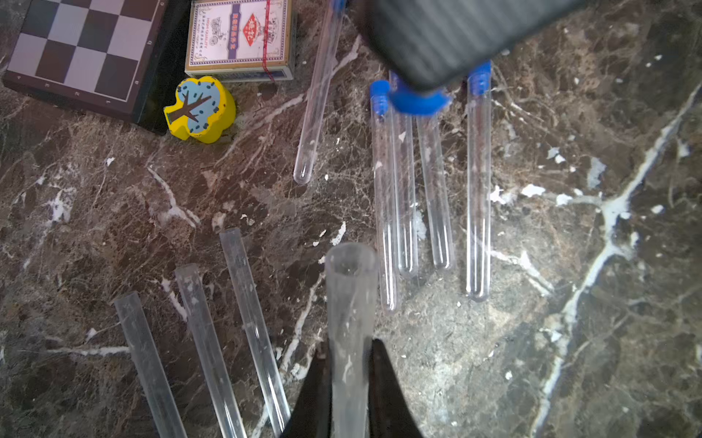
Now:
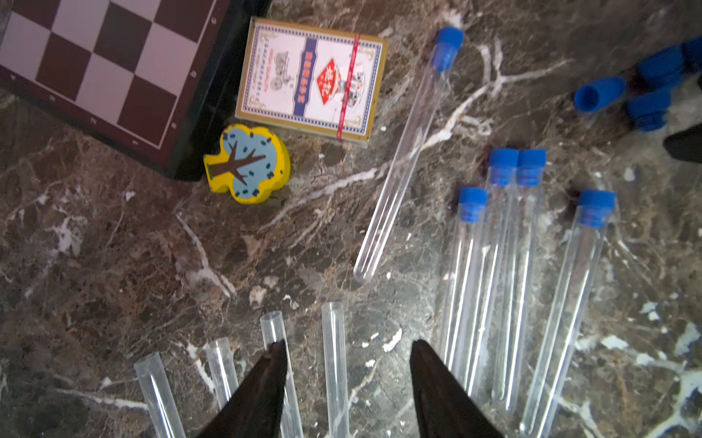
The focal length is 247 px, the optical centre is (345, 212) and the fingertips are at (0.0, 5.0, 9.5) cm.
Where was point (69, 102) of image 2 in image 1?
[59, 84]
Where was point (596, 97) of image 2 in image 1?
out of view
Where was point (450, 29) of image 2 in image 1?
out of view
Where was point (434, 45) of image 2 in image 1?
out of view
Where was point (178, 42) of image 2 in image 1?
[138, 23]
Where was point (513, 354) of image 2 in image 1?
[445, 221]
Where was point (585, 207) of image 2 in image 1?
[471, 78]
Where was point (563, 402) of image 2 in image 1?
[502, 257]
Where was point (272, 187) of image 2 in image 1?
[220, 121]
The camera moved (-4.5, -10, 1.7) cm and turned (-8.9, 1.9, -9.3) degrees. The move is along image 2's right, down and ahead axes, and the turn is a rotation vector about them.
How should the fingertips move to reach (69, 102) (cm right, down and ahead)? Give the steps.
Same point in image 1: (59, 84)
Lens distortion: small
Corrected for the turn = (59, 84) rotated by (8.9, -1.9, 9.3) degrees = (34, -32)
Shift in y = -32 - 102 = -134 px
Pixels from centre = -32 - 212 = -244 px
Depth = (focal length · move down - pixels from centre · move ahead) / shift = (247 · (-10) - (-244) · 1.7) / (-134) = (-2470 - (-414.8)) / (-134) = -2055.2 / (-134) = 15.3 cm
Right of the camera ≈ -17.2 cm
Down from the camera ≈ -6.5 cm
From the fingertips = (right, down, depth) - fingertips = (-17.2, -6.5, 15.3) - (0.0, 5.0, 9.5) = (-17.2, -11.5, 5.8) cm
Between the fingers? no
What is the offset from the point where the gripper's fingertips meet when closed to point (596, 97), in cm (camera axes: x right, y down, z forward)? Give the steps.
Same point in image 1: out of view, so can't triangulate
Depth ≈ 14.5 cm
Right of the camera ≈ 14.8 cm
Down from the camera ≈ -6.4 cm
From the fingertips = (right, down, depth) - fingertips = (14.8, -6.4, 14.5) - (0.0, 5.0, 9.5) = (14.8, -11.4, 5.0) cm
Between the fingers? no
